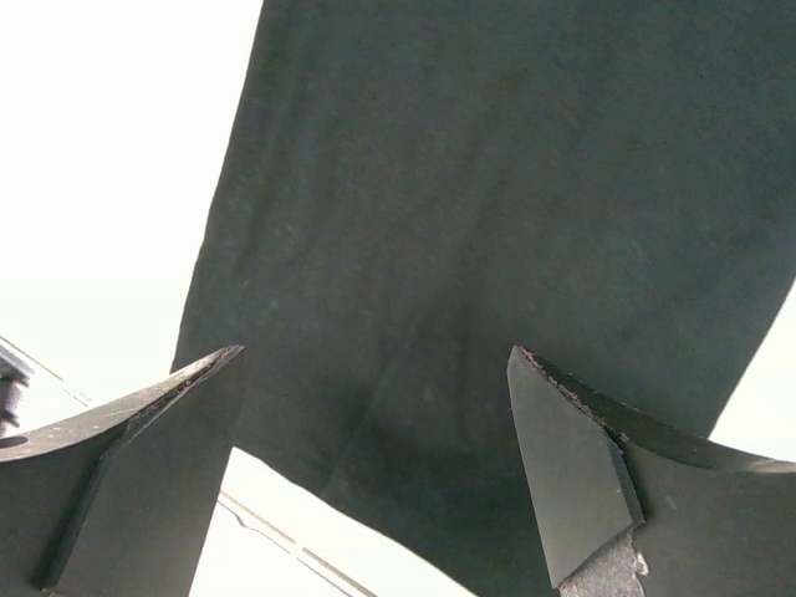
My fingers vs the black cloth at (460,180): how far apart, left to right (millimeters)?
right: 32

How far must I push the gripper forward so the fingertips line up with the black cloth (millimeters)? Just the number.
91

